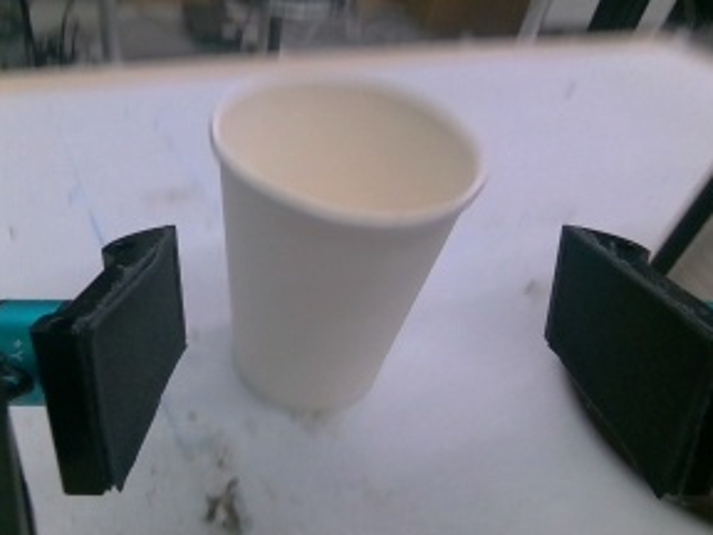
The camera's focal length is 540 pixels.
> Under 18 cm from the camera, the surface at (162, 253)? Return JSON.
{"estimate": true}
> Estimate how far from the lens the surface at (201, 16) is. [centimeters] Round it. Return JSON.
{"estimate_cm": 218}
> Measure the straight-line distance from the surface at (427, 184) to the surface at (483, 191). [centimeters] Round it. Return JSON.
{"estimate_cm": 17}
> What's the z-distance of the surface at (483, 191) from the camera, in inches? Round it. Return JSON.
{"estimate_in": 12}
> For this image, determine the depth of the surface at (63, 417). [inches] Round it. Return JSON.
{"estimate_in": 3}
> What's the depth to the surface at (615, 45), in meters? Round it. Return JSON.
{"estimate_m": 0.59}
